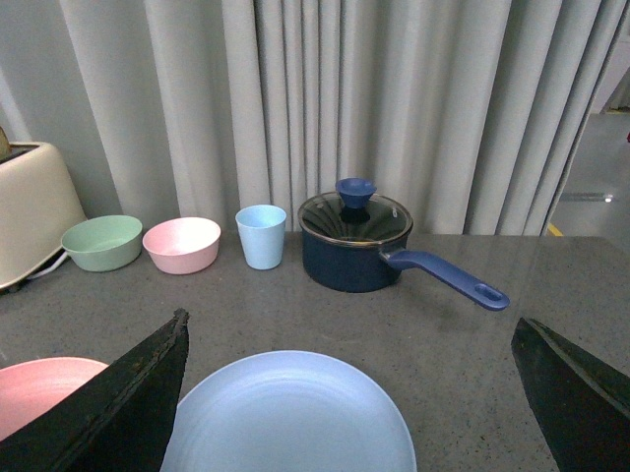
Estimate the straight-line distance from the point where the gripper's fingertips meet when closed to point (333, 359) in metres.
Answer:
0.335

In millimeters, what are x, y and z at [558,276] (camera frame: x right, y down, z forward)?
(381, 56, 610)

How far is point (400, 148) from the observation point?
638mm

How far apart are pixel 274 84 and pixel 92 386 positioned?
22.26 inches

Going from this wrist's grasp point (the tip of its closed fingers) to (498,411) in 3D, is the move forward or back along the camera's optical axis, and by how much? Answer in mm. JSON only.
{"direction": "forward", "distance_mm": 292}

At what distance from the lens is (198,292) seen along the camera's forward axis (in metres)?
0.558

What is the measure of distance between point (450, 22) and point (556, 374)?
24.15 inches

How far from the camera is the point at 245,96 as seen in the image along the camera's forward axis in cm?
57.9

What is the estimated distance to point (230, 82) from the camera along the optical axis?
0.577 m

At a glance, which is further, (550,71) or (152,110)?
(152,110)

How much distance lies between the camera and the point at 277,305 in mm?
536

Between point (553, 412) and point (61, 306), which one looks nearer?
point (553, 412)

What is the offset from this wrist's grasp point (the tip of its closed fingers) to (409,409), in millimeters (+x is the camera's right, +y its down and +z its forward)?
(88, 148, 294)

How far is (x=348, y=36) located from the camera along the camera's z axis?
54.5cm

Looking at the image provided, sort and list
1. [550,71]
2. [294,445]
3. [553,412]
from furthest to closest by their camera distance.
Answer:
[550,71]
[294,445]
[553,412]

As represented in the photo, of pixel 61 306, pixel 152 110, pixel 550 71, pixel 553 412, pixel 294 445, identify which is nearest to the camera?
pixel 553 412

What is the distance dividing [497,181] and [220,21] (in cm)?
50.7

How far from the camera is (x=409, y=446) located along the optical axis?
1.087 feet

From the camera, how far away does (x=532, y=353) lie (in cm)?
9.1

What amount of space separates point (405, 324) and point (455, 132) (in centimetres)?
33.2

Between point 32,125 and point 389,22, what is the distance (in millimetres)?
578

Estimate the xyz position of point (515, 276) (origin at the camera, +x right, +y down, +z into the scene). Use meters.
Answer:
(0.312, 0.056, 0.610)

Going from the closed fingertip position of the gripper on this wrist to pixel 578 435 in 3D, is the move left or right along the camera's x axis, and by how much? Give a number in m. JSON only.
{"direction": "right", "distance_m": 0.045}

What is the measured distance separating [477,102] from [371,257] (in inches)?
11.43

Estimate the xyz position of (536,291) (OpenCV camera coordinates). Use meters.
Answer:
(0.326, 0.075, 0.574)

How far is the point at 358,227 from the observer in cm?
55.3

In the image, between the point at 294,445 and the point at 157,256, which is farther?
the point at 157,256
